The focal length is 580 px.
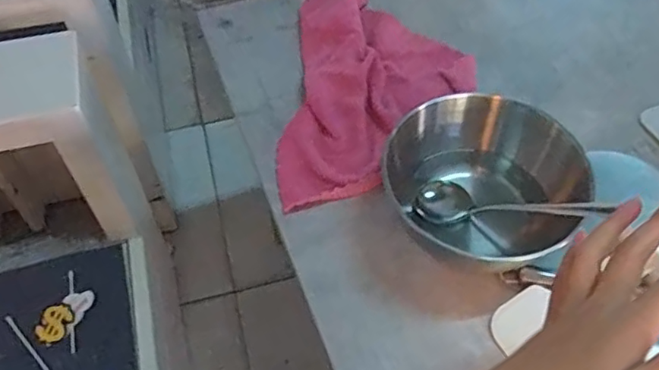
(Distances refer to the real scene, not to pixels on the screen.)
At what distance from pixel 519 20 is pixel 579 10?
7.1 cm

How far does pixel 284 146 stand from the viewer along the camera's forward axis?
56.2cm

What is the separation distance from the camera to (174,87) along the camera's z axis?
48.11 inches

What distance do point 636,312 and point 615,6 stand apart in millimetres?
527

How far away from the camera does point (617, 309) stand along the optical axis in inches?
11.18

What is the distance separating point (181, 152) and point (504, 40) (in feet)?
2.461

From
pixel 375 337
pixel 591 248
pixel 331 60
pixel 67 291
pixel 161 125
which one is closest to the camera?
pixel 591 248

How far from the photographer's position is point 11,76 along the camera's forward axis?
0.633 metres

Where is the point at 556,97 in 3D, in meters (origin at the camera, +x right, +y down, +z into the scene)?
(0.229, -0.088, 0.586)

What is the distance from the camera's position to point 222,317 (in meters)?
0.961

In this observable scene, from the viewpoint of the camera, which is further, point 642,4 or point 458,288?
point 642,4

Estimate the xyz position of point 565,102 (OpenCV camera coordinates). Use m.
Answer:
(0.236, -0.082, 0.580)

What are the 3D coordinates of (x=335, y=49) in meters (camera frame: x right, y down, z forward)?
(0.007, -0.144, 0.617)

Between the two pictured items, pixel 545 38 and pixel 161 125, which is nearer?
pixel 545 38

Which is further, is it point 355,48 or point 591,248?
point 355,48

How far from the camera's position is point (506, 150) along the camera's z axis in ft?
1.508

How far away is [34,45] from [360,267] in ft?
1.343

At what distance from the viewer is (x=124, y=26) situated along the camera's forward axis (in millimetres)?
1038

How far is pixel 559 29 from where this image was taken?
26.04 inches

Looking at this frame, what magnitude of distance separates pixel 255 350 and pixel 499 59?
0.590 meters

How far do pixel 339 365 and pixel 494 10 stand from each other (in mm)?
462

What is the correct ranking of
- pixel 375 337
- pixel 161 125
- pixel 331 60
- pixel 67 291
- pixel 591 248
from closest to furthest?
1. pixel 591 248
2. pixel 375 337
3. pixel 331 60
4. pixel 67 291
5. pixel 161 125

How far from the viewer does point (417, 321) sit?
1.523ft
